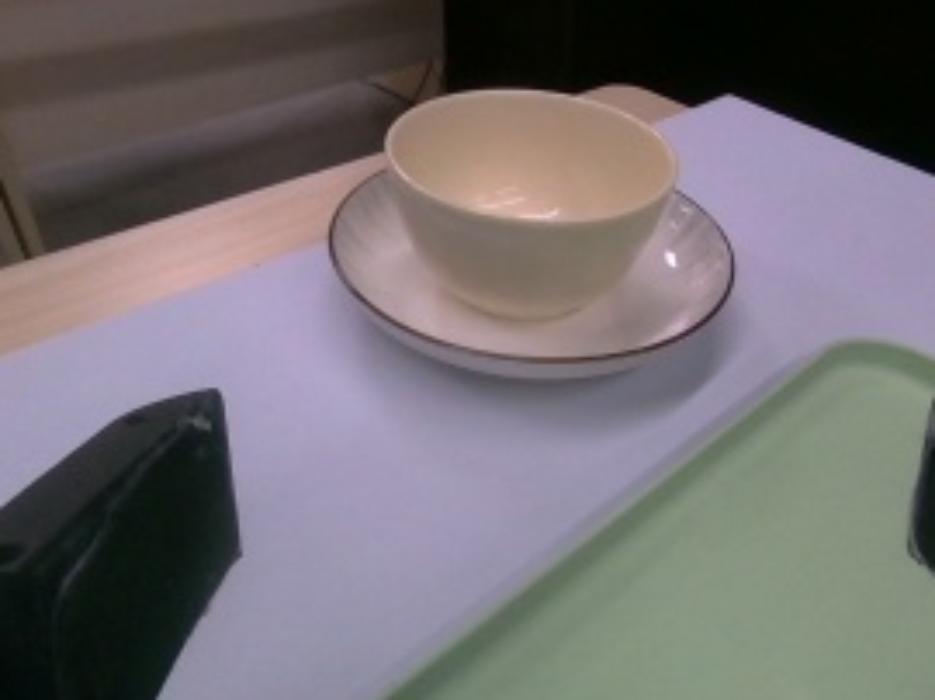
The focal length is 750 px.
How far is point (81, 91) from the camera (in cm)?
128.6
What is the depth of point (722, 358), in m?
0.33
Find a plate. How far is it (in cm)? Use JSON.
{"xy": [697, 278], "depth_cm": 34.0}
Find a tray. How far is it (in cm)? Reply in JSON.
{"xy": [735, 649], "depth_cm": 22.1}
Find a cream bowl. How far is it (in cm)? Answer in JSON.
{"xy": [535, 171], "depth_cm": 36.3}
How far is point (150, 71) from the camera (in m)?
1.34
